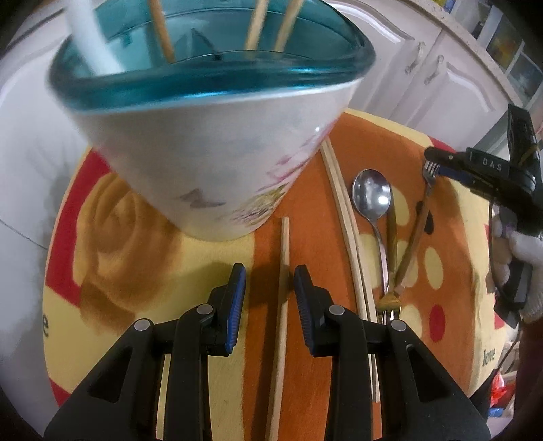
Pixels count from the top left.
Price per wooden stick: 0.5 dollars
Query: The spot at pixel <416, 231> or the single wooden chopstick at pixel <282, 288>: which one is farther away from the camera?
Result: the spot at pixel <416, 231>
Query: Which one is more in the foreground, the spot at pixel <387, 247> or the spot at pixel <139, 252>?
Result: the spot at pixel <139, 252>
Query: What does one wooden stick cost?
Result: One wooden stick costs 0.5 dollars.
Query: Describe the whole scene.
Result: Several utensils, including thin wooden sticks and a metal spoon, lie on a colorful patterned surface. A white container with a teal rim stands among them, with sticks inside it. Black gripper fingers reach in from the bottom, another black gripper is at the right, and white cabinets are behind.
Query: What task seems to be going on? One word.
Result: Sorting
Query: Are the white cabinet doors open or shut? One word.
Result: Shut
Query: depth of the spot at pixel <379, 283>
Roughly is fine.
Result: 0.14 m
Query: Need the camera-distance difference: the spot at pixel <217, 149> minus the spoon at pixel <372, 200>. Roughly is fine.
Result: -0.10 m
